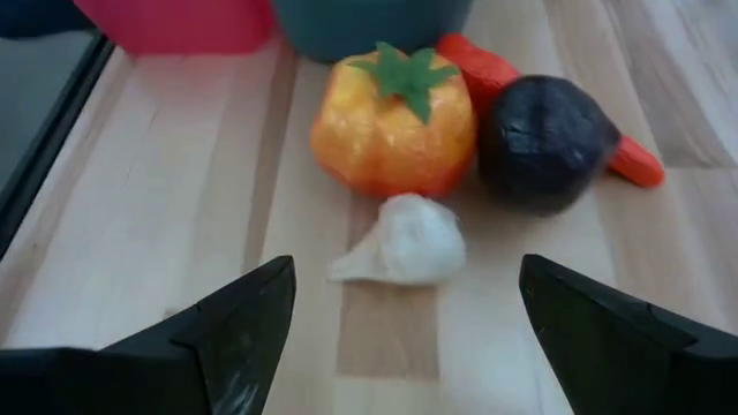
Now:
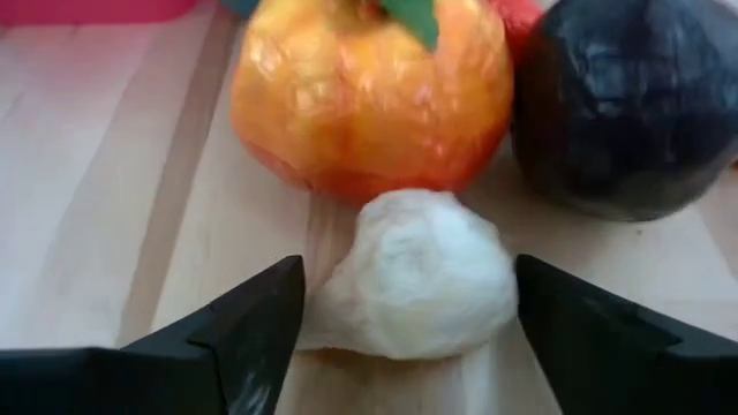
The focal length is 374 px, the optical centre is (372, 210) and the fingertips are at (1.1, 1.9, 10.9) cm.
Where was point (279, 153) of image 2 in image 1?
[341, 172]
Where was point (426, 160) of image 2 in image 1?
[421, 180]
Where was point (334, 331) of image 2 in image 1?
[365, 269]
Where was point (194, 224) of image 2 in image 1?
[280, 202]
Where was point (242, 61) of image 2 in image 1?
[322, 121]
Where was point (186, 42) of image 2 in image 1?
[261, 71]
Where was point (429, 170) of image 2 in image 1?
[423, 184]
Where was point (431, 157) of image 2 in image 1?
[424, 178]
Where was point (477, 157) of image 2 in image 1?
[451, 178]
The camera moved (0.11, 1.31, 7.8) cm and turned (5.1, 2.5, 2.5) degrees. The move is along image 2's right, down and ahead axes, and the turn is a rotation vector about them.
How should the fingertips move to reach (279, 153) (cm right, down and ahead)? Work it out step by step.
Same point in image 1: (341, 172)
Lens distortion: small
Without the rotation = (341, 172) rotated by (-5.1, -2.5, -2.5) degrees = (324, 207)
Shift in y = 207 - 153 = 54 px
Pixels from centre = 207 - 210 = -3 px
Depth = (focal length · move down - pixels from centre · move ahead) / shift = (374 · 1.31 - (-3) · 7.8) / 54 = (489.94 - (-23.4)) / 54 = 513.34 / 54 = 9.5 cm
Right of the camera = (x - centre x) · depth / focal length = (279 - 372) · 9.5 / 374 = -2.4 cm
Down from the camera = (y - centre y) · depth / focal length = (153 - 210) · 9.5 / 374 = -1.4 cm
Offset = (right, down, depth) - fingertips = (-2.4, -1.4, 9.5) - (1.1, 1.9, 10.9) = (-3.5, -3.3, -1.4) cm
Is that point where the fingertips would close? no
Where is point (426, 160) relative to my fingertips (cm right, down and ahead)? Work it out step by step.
Same point in image 1: (421, 180)
Lens distortion: small
Without the rotation = (421, 180) rotated by (-5.1, -2.5, -2.5) degrees = (404, 212)
Shift in y = 212 - 160 = 52 px
Pixels from centre = 212 - 210 = 2 px
Depth = (focal length · move down - pixels from centre · move ahead) / shift = (374 · 1.31 - 2 · 7.8) / 52 = (489.94 - 15.6) / 52 = 474.34 / 52 = 9.1 cm
Right of the camera = (x - centre x) · depth / focal length = (426 - 372) · 9.1 / 374 = 1.3 cm
Down from the camera = (y - centre y) · depth / focal length = (160 - 210) · 9.1 / 374 = -1.2 cm
Offset = (right, down, depth) - fingertips = (1.3, -1.2, 9.1) - (1.1, 1.9, 10.9) = (0.2, -3.1, -1.8) cm
Is that point where the fingertips would close? no
